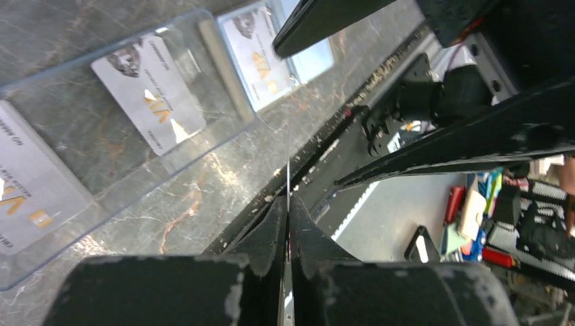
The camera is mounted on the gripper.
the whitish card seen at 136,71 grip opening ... 56mm
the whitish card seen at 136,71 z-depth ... 240mm
